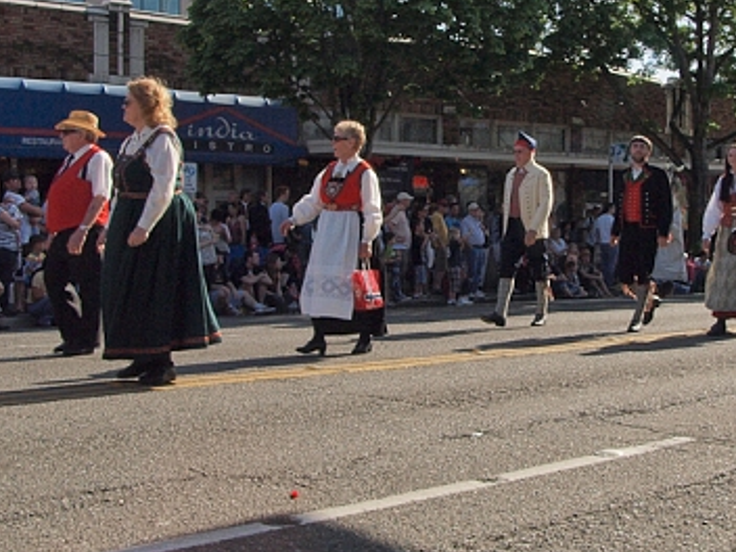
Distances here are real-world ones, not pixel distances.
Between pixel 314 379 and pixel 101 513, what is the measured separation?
11.5 feet

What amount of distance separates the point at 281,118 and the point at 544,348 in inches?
664

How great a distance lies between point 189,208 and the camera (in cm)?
812

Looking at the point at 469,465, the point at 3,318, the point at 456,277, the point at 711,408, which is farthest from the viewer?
the point at 456,277

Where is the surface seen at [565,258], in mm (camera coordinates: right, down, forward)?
(3464, -306, 22446)

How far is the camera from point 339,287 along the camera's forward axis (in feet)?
31.0

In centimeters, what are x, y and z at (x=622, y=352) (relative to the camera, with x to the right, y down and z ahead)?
(203, 62, 1023)

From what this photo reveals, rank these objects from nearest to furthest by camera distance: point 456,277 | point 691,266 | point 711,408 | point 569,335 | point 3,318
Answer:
1. point 711,408
2. point 569,335
3. point 3,318
4. point 456,277
5. point 691,266

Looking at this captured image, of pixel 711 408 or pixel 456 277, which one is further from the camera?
pixel 456 277

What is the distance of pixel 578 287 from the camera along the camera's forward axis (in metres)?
22.5

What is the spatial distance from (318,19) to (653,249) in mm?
11183

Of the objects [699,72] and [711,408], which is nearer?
[711,408]

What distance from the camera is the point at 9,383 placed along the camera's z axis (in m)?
8.36

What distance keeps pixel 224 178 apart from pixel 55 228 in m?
18.2

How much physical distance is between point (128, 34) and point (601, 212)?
33.9 feet

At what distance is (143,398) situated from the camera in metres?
7.64

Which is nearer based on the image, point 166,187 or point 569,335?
point 166,187

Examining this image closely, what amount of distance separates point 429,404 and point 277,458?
1708 millimetres

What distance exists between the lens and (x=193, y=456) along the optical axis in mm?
6034

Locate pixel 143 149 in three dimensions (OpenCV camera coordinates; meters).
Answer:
(-1.34, -0.76, 7.90)

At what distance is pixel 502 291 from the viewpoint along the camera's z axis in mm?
12757

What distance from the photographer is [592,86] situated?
112ft

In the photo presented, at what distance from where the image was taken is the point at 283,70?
23.4m
